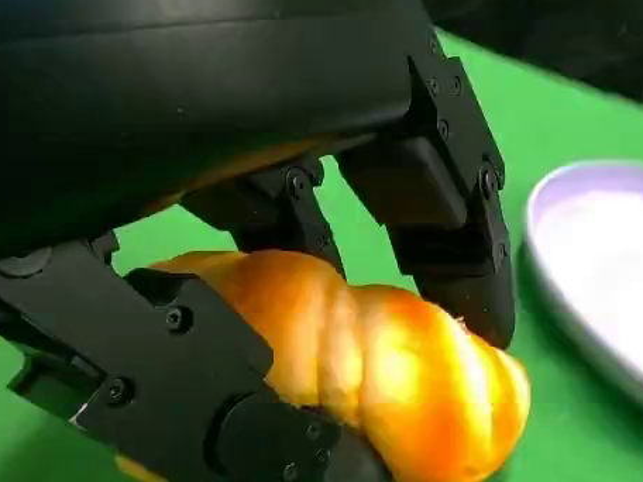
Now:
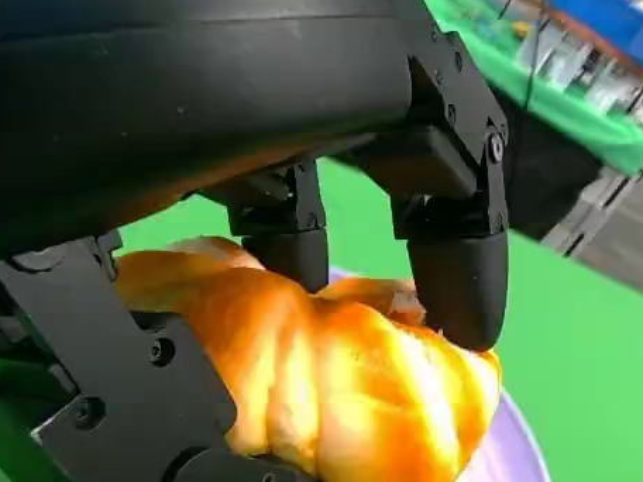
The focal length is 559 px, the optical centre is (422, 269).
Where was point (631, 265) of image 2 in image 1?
out of view
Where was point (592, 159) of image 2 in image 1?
out of view
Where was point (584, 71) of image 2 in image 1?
out of view
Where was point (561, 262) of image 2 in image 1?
out of view
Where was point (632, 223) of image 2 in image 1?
out of view
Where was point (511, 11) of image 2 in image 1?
out of view
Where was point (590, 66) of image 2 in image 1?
out of view
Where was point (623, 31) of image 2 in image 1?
out of view
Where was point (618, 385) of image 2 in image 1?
out of view
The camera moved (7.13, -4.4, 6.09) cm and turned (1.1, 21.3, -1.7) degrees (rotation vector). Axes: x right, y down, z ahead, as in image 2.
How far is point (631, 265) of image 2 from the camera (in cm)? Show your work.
Same point in image 1: out of view, so can't triangulate
Depth: about 285.6 cm
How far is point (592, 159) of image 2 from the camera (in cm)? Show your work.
Same point in image 1: out of view, so can't triangulate
Depth: about 97.1 cm
